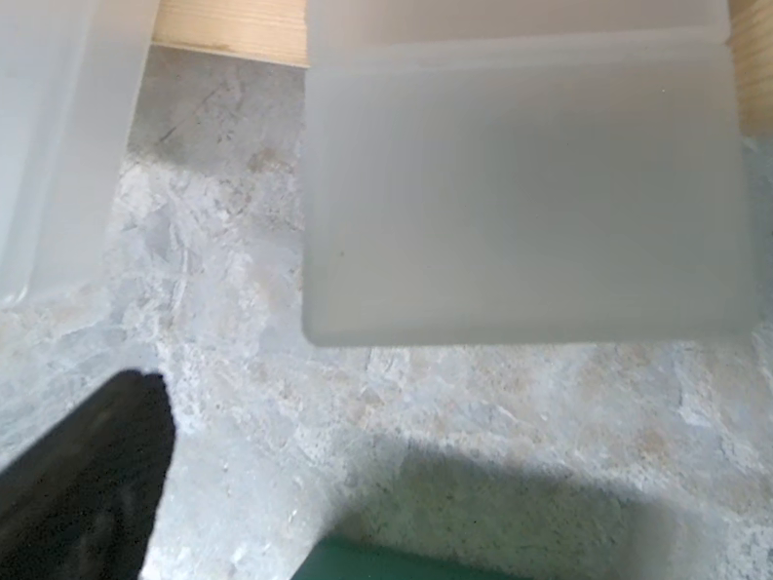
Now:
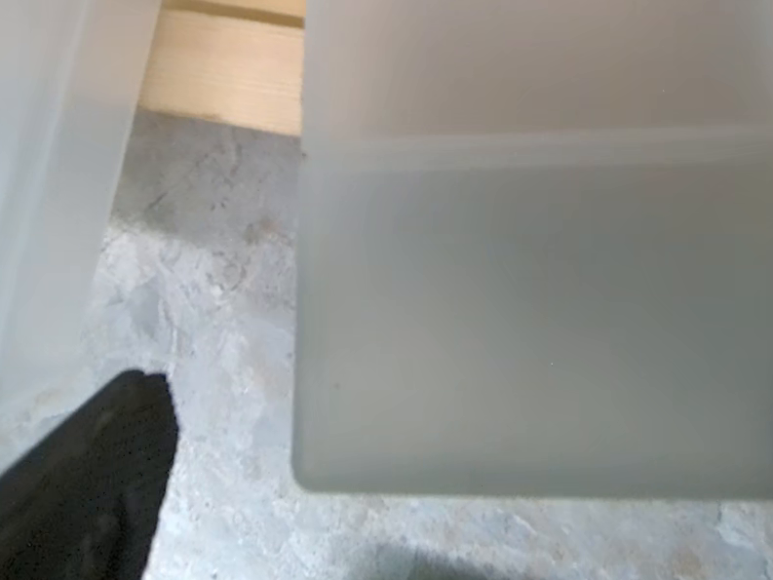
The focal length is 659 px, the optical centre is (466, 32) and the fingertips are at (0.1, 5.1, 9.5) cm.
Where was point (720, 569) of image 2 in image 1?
[681, 446]
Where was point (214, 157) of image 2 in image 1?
[220, 94]
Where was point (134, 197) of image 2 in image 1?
[145, 133]
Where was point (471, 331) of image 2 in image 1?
[456, 207]
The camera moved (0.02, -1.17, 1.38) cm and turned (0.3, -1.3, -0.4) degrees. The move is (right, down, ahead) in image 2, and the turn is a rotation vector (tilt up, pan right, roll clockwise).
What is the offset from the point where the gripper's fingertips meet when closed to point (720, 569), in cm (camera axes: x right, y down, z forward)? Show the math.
Same point in image 1: (681, 446)
Lens distortion: small
Without the rotation = (681, 446) rotated by (-0.3, 1.3, 0.4) degrees = (695, 456)
Disparity in y = 456 - 569 = -113 px
Pixels from centre = 456 - 32 = 424 px
Depth = (focal length * move down - pixels from centre * move ahead) / disparity = (659 * (-1.17) - 424 * 1.38) / (-113) = (-771.03 - 585.12) / (-113) = -1356.15 / (-113) = 12.0 cm
Right of the camera ≈ 4.6 cm
Down from the camera ≈ 9.2 cm
From the fingertips = (right, down, depth) - fingertips = (4.6, 9.2, 12.0) - (0.1, 5.1, 9.5) = (4.5, 4.1, 2.5) cm
If I closed now, would that point be between the fingertips? no
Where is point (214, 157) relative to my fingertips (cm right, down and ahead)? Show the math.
Same point in image 1: (220, 94)
Lens distortion: small
Without the rotation = (220, 94) rotated by (-0.3, 1.3, 0.4) degrees = (236, 95)
Disparity in y = 95 - 157 = -62 px
Pixels from centre = 95 - 32 = 63 px
Depth = (focal length * move down - pixels from centre * move ahead) / disparity = (659 * (-1.17) - 63 * 1.38) / (-62) = (-771.03 - 86.94) / (-62) = -857.97 / (-62) = 13.8 cm
Right of the camera ≈ -5.3 cm
Down from the camera ≈ 2.4 cm
From the fingertips = (right, down, depth) - fingertips = (-5.3, 2.4, 13.8) - (0.1, 5.1, 9.5) = (-5.4, -2.7, 4.3) cm
If I closed now, would that point be between the fingertips? no
